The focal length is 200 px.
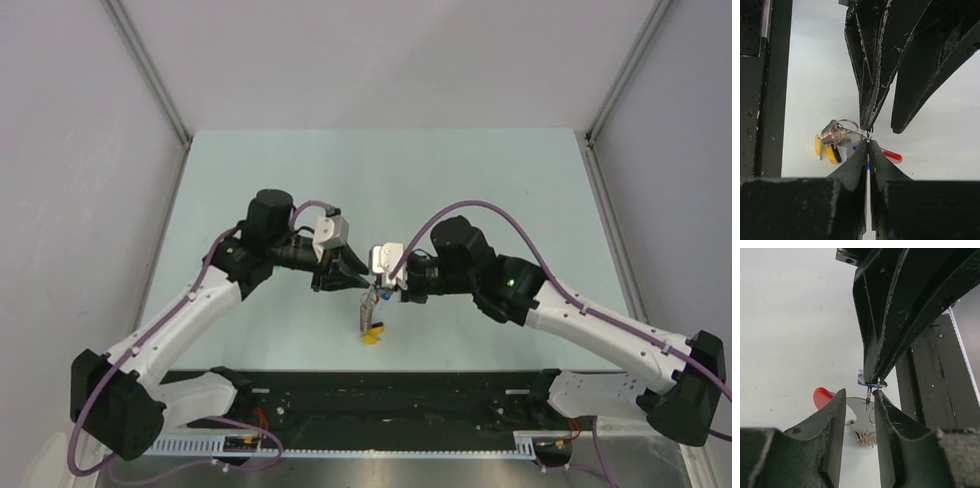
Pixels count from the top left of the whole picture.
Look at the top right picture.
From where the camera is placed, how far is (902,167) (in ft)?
1.292

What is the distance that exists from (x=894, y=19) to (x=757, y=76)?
0.335m

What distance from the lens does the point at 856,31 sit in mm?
143

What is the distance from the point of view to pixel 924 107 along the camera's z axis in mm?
436

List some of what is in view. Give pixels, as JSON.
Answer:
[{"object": "keyring", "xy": [833, 134]}]

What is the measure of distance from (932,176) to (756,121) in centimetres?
35.8

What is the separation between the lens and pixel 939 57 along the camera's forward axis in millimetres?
114

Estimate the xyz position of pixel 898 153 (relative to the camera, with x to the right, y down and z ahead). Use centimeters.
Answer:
(8.0, 6.8, 39.8)

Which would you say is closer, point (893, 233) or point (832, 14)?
point (893, 233)

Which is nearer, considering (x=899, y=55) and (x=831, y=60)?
(x=899, y=55)

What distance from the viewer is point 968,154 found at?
439mm

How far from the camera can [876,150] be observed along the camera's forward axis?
116 millimetres

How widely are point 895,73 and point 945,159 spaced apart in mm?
369

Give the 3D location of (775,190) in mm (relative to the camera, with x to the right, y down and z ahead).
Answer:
(-15, 12, 34)

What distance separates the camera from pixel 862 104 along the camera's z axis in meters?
0.142

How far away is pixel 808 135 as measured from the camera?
1.193ft

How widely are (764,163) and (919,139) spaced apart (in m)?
0.302

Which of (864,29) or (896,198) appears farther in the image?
(864,29)
